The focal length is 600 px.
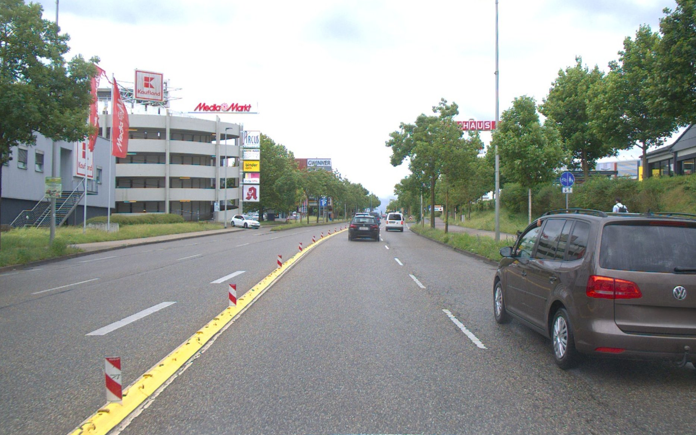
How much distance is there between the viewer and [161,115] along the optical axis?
262 ft

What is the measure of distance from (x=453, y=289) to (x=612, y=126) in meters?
30.9

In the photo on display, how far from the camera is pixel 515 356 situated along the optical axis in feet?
22.3

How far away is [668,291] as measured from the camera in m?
5.07

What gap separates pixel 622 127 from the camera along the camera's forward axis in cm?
3814

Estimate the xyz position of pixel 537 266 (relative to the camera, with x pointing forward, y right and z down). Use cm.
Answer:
(778, 245, 60)

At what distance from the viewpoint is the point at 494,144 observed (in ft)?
64.9

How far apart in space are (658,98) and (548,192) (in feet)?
49.3

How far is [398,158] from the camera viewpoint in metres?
48.7

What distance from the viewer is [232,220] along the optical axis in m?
73.3

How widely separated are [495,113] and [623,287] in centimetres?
2067

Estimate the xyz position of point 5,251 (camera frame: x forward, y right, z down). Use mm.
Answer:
(21435, -12035, 1127)

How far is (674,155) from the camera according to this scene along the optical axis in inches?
1843

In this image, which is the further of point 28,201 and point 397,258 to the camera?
point 28,201

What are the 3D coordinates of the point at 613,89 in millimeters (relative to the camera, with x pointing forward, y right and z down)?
(37973, 16887, -7739)

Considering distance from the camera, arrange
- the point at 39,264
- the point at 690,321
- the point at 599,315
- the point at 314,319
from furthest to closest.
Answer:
1. the point at 39,264
2. the point at 314,319
3. the point at 599,315
4. the point at 690,321

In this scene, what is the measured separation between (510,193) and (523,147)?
40.0 meters

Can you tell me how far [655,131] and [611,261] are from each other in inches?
1434

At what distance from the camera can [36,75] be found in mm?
20197

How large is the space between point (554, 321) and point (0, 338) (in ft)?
22.5

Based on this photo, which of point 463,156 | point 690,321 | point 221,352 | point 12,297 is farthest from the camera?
point 463,156

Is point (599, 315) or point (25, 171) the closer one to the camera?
point (599, 315)

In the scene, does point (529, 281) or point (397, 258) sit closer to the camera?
point (529, 281)
